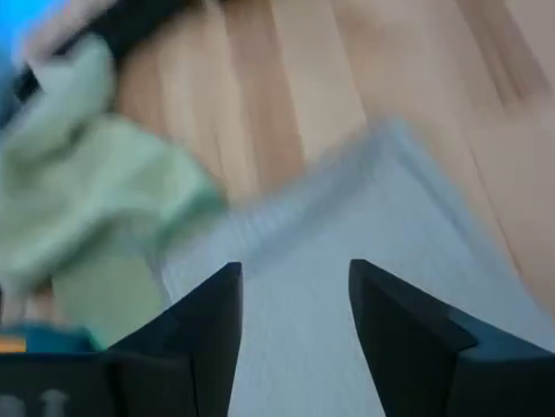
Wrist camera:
Q1. Camera distance of pixel (74,87)?
A1. Around 34 cm

Q2. Please identify which of pixel (478,263) and pixel (143,242) is nearest the camera.
A2. Pixel (478,263)

Q3. what depth is pixel (285,169) at
A3. Around 25 cm

Q4. Distance of pixel (152,71) from the lens?
A4. Around 36 cm

Q5. How far back from the lens is pixel (368,353)?
A5. Around 9 cm

Q6. I'd like to know the distance between pixel (74,87) and pixel (368,353).
A6. Around 35 cm

Q7. Tell me if pixel (472,172) is beyond 30 cm from the camera. Yes or no?
A7. No

Q8. Estimate the real-world distance between pixel (472,172) and pixel (478,263).
A8. Around 5 cm

